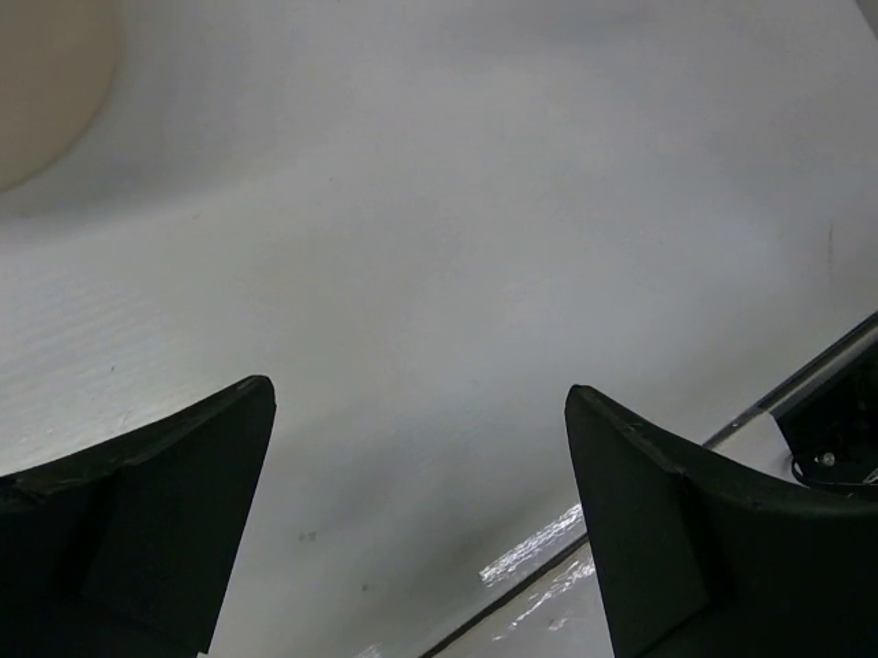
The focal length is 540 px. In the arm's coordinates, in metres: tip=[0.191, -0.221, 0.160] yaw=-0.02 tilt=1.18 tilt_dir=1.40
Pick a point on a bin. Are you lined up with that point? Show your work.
Bin: at (40, 82)
Where the gripper would land if lowered straight down: (328, 436)
Offset right in the image ≈ -0.156 m
Offset up in the image ≈ 0.167 m
Image right, in the arm's axes = (cos(yaw), sin(yaw)) = (cos(-0.02), sin(-0.02)) = (1.000, -0.020)
Image up, in the arm's axes = (-sin(yaw), cos(yaw)) = (0.020, 1.000)
Move = offset right · image right + offset up · image up = -0.156 · (1.000, -0.020) + 0.167 · (0.020, 1.000) = (-0.153, 0.170) m
Target = tip + move = (0.191, -0.221) + (-0.153, 0.170) = (0.038, -0.051) m
Distance to move = √((-0.153)² + 0.170²) = 0.229 m
Lined up (within 0.02 m)? 0.229 ≥ 0.02, so no
